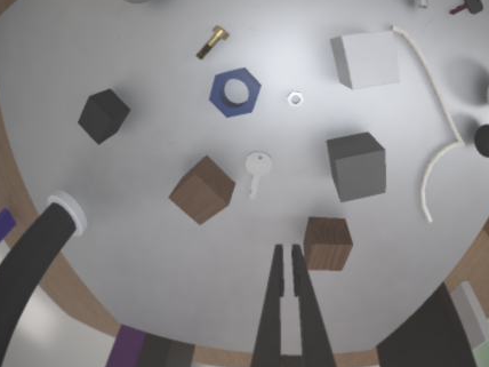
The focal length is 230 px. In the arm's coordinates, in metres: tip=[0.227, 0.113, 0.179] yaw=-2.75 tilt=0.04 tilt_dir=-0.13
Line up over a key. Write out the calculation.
Key: pixel (257, 168)
Spot straight below the gripper: (285, 163)
Gap right in the image ≈ -0.028 m
Gap up in the image ≈ -0.005 m
Image right, in the arm's axes = (cos(yaw), sin(yaw)) = (cos(-2.75), sin(-2.75)) = (-0.924, -0.382)
Image up, in the arm's axes = (-sin(yaw), cos(yaw)) = (0.382, -0.924)
Move = gap right × image right + gap up × image up = -0.028 × (-0.924, -0.382) + (-0.005) × (0.382, -0.924) = (0.024, 0.015) m
Target = tip + move = (0.227, 0.113) + (0.024, 0.015) = (0.251, 0.128) m
Length of the move = √(0.024² + 0.015²) = 0.028 m
Lined up before the move (within 0.02 m)? 0.028 ≥ 0.02, so no
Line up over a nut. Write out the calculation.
Nut: pixel (297, 103)
Spot straight below the gripper: (285, 163)
Gap right in the image ≈ 0.009 m
Gap up in the image ≈ 0.063 m
Image right, in the arm's axes = (cos(yaw), sin(yaw)) = (cos(-2.75), sin(-2.75)) = (-0.924, -0.382)
Image up, in the arm's axes = (-sin(yaw), cos(yaw)) = (0.382, -0.924)
Move = gap right × image right + gap up × image up = 0.009 × (-0.924, -0.382) + 0.063 × (0.382, -0.924) = (0.016, -0.062) m
Target = tip + move = (0.227, 0.113) + (0.016, -0.062) = (0.243, 0.051) m
Length of the move = √(0.016² + (-0.062)²) = 0.064 m
Lined up before the move (within 0.02 m)? 0.064 ≥ 0.02, so no
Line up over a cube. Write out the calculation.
Cube: pixel (366, 60)
Spot straight below the gripper: (285, 163)
Gap right in the image ≈ 0.055 m
Gap up in the image ≈ 0.107 m
Image right, in the arm's axes = (cos(yaw), sin(yaw)) = (cos(-2.75), sin(-2.75)) = (-0.924, -0.382)
Image up, in the arm's axes = (-sin(yaw), cos(yaw)) = (0.382, -0.924)
Move = gap right × image right + gap up × image up = 0.055 × (-0.924, -0.382) + 0.107 × (0.382, -0.924) = (-0.010, -0.120) m
Target = tip + move = (0.227, 0.113) + (-0.010, -0.120) = (0.217, -0.007) m
Length of the move = √((-0.010)² + (-0.120)²) = 0.120 m
Lined up before the move (within 0.02 m)? 0.120 ≥ 0.02, so no
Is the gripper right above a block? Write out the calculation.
Block: pixel (358, 166)
Spot straight below the gripper: (285, 163)
Gap right in the image ≈ 0.060 m
Gap up in the image ≈ 0.022 m
Image right, in the arm's axes = (cos(yaw), sin(yaw)) = (cos(-2.75), sin(-2.75)) = (-0.924, -0.382)
Image up, in the arm's axes = (-sin(yaw), cos(yaw)) = (0.382, -0.924)
Move = gap right × image right + gap up × image up = 0.060 × (-0.924, -0.382) + 0.022 × (0.382, -0.924) = (-0.047, -0.043) m
Target = tip + move = (0.227, 0.113) + (-0.047, -0.043) = (0.180, 0.070) m
Length of the move = √((-0.047)² + (-0.043)²) = 0.064 m
Lined up (within 0.02 m)? 0.064 ≥ 0.02, so no
